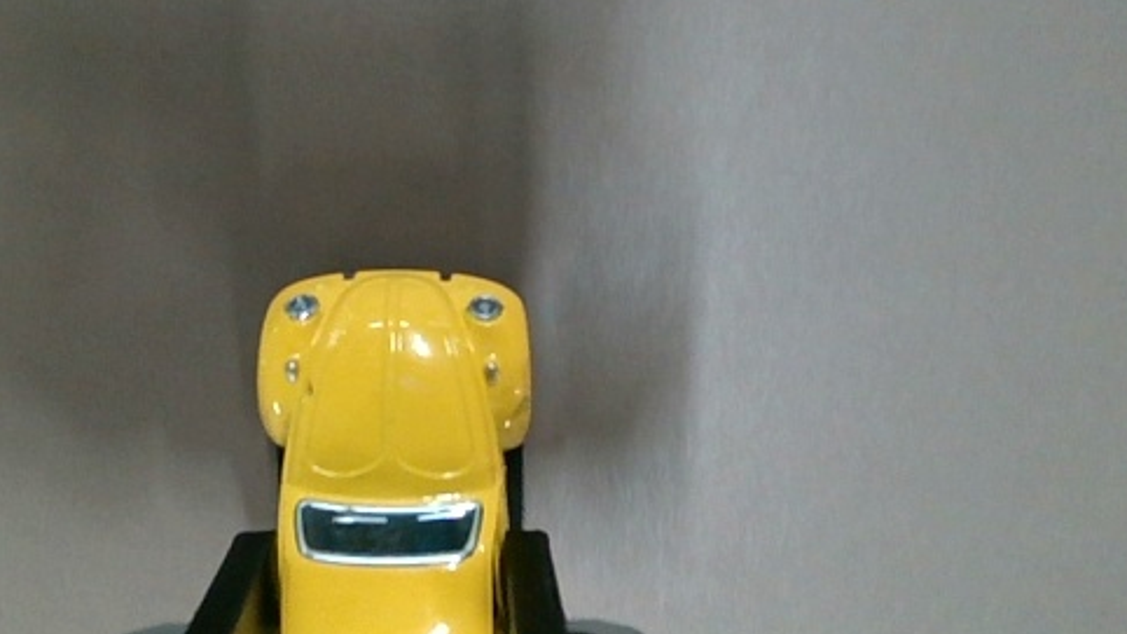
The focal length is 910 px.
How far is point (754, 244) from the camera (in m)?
0.17
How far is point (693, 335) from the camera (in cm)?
17.2
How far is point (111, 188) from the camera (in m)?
0.17
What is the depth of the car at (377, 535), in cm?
12.9
